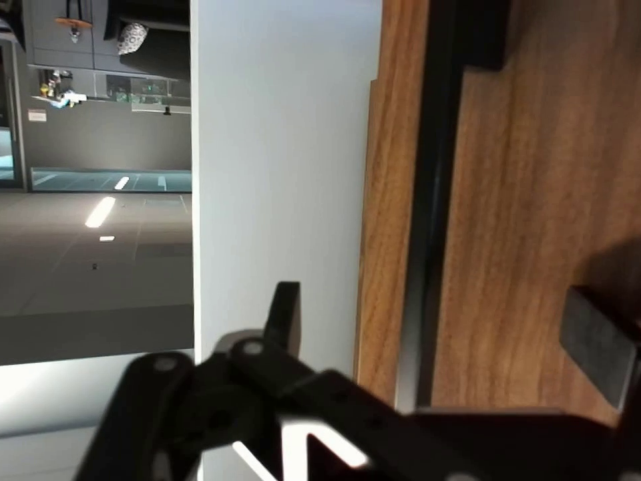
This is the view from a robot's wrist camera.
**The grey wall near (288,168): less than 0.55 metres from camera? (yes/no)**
No

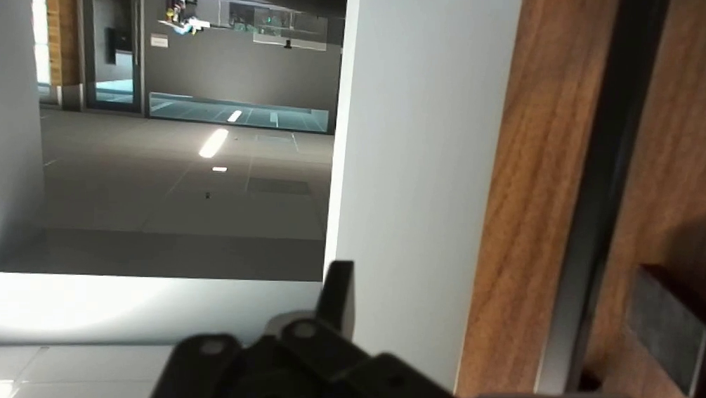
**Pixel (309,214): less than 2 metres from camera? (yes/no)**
No

